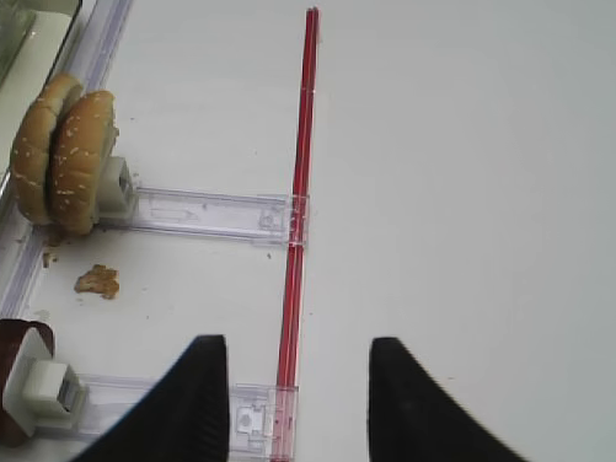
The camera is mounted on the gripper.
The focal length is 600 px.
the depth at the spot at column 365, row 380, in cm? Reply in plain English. Along the camera's viewing axis, the spot at column 365, row 380 is 34.6 centimetres out.
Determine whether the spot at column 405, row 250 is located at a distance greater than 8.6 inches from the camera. yes
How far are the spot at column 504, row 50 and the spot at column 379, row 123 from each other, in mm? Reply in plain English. The real-world distance between the spot at column 504, row 50 and the spot at column 379, row 123 is approximately 148 millimetres.
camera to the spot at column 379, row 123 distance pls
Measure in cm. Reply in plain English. The spot at column 379, row 123 sits 46.3 centimetres from the camera.
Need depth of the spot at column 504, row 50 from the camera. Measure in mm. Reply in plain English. The range from the camera to the spot at column 504, row 50 is 521 millimetres.
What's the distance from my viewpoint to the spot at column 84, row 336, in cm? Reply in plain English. The distance between the lens and the spot at column 84, row 336 is 34.7 centimetres.
